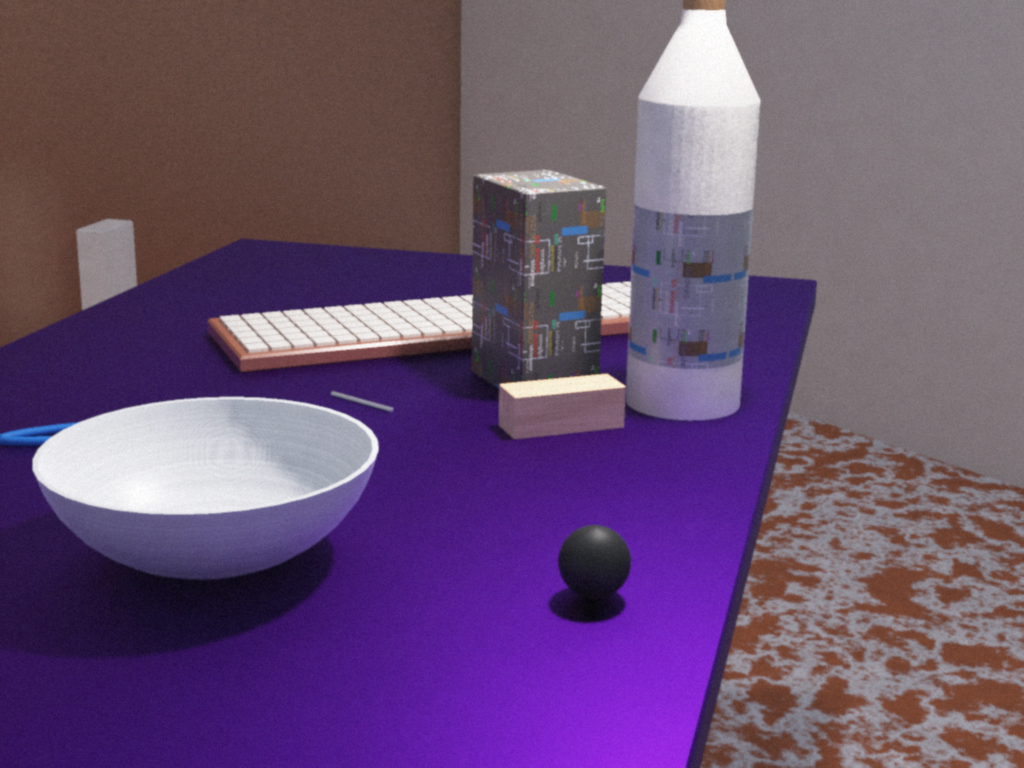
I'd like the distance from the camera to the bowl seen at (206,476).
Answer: 90.0 cm
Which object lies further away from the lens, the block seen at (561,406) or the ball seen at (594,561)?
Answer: The block
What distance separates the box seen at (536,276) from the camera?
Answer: 108.5 cm
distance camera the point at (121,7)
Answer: 396.1 cm
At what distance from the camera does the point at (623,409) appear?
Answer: 105.6 cm
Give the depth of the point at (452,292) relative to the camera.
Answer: 144.8 cm
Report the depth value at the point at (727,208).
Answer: 103.6 cm
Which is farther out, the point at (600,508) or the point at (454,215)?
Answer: The point at (454,215)
